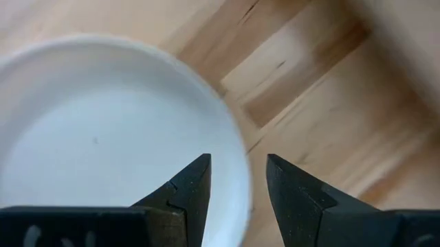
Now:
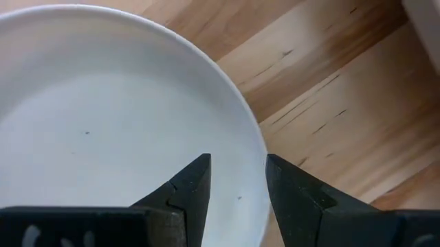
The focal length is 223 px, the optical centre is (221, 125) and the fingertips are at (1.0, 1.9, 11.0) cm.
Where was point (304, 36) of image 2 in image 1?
[293, 48]
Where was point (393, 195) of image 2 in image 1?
[382, 183]
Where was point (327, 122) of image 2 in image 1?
[322, 118]
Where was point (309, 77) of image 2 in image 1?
[302, 82]
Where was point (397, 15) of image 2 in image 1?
[364, 27]
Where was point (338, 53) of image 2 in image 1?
[324, 60]
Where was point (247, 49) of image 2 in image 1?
[247, 65]
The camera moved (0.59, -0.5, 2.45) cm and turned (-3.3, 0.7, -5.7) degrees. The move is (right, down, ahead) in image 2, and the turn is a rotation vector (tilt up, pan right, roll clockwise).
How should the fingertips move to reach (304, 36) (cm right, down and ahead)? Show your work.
Same point in image 1: (293, 48)
Lens distortion: small
With the camera's turn undone = (293, 48) rotated by (3.3, -0.7, 5.7) degrees = (300, 41)
Shift in y = 41 − 36 = 5 px, too small to triangulate
Depth by eye ≈ 13.3 cm
Right of the camera = (x − centre x) × depth / focal length = (304 − 221) × 13.3 / 223 = 5.0 cm
Down from the camera = (y − centre y) × depth / focal length = (36 − 125) × 13.3 / 223 = -5.3 cm
Offset = (right, down, depth) − fingertips = (5.0, -5.3, 13.3) − (1.0, 1.9, 11.0) = (4.0, -7.2, 2.3) cm
Is that point where the fingertips would close? no
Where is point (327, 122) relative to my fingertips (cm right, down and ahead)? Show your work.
Same point in image 1: (322, 118)
Lens distortion: small
With the camera's turn undone = (322, 118) rotated by (3.3, -0.7, 5.7) degrees = (320, 115)
Shift in x = 320 − 327 = -7 px, too small to triangulate
Depth by eye ≈ 14.6 cm
Right of the camera = (x − centre x) × depth / focal length = (327 − 221) × 14.6 / 223 = 6.9 cm
Down from the camera = (y − centre y) × depth / focal length = (122 − 125) × 14.6 / 223 = -0.2 cm
Offset = (right, down, depth) − fingertips = (6.9, -0.2, 14.6) − (1.0, 1.9, 11.0) = (5.9, -2.1, 3.6) cm
Is that point where the fingertips would close? no
